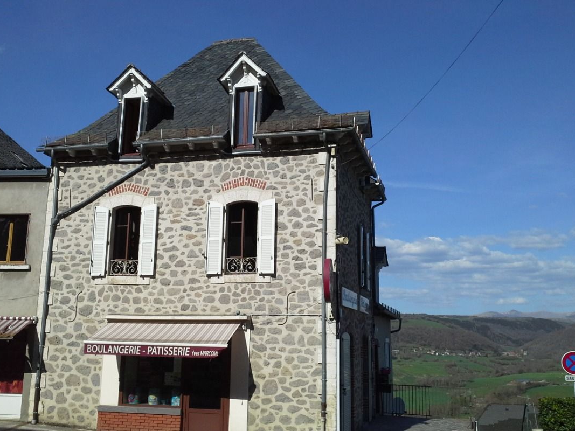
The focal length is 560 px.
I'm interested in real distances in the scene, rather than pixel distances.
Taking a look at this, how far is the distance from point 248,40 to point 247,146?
5.31m

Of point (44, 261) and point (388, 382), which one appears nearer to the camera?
point (44, 261)

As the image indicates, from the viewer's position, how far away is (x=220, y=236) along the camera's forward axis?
13108 mm

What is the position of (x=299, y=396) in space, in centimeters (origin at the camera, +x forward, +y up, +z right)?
(1201, -388, 25)

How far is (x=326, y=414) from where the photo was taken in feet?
38.3

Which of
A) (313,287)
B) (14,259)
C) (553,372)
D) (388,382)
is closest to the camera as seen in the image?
(313,287)

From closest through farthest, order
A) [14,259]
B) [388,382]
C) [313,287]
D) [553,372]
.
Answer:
[313,287] < [14,259] < [388,382] < [553,372]

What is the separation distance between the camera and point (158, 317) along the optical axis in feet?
42.8

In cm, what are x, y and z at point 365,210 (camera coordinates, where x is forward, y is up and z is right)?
(1781, 16, 246)

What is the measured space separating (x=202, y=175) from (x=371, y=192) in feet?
21.6

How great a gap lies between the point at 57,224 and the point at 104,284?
7.15 feet

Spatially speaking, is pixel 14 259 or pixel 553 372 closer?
pixel 14 259

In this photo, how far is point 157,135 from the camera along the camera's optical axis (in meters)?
13.9

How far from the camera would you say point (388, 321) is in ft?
73.8

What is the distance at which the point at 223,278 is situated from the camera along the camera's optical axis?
12946 millimetres

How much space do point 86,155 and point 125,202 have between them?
175cm

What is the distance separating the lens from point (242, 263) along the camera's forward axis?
13.0m

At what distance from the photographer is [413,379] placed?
44425 mm

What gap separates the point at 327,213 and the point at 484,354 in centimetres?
7222

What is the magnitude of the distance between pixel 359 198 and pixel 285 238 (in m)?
4.45

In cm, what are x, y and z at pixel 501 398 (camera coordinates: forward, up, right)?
(3112, -1012, 1179)

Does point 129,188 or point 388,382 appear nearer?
point 129,188

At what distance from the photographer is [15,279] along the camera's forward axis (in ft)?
46.7
